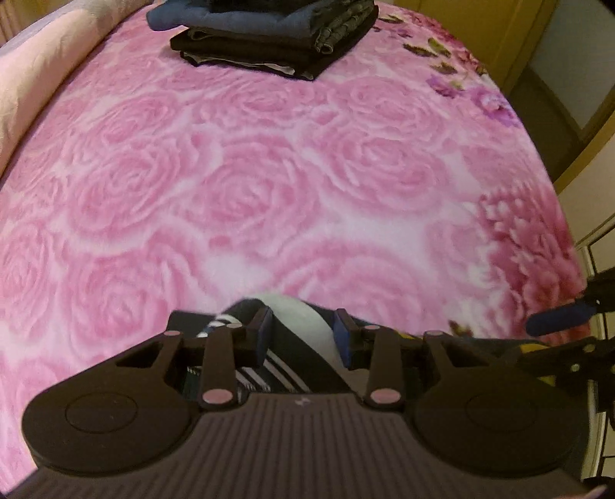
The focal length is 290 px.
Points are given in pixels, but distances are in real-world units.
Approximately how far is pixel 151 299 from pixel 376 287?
0.16 meters

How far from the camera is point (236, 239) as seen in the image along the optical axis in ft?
0.66

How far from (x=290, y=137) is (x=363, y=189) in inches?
3.27

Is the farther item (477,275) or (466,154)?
(466,154)

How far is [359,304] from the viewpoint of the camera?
0.616 feet

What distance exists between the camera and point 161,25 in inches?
11.01

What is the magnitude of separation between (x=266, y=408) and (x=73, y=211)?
268 mm

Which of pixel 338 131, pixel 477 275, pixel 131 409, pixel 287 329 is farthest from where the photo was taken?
pixel 338 131

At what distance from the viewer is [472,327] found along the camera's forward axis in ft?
0.60

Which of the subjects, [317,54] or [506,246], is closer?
[506,246]

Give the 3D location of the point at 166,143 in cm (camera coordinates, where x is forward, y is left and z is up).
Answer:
(24.1, 13.3, 10.3)

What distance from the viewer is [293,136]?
248 millimetres

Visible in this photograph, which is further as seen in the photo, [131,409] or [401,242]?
[401,242]

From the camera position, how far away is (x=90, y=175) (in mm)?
224

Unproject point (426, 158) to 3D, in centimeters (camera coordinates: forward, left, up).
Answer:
(25.0, -11.8, 8.9)

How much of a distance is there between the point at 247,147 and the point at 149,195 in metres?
0.10

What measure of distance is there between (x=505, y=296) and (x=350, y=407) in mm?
209

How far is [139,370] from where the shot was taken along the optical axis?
66mm

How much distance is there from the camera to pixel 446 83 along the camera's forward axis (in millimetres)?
323

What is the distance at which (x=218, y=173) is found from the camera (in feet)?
0.74

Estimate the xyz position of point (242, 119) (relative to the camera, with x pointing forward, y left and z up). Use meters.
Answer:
(0.256, 0.060, 0.128)

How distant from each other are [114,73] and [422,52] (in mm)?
505

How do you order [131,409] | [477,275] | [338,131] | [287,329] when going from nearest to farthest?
[131,409]
[287,329]
[477,275]
[338,131]
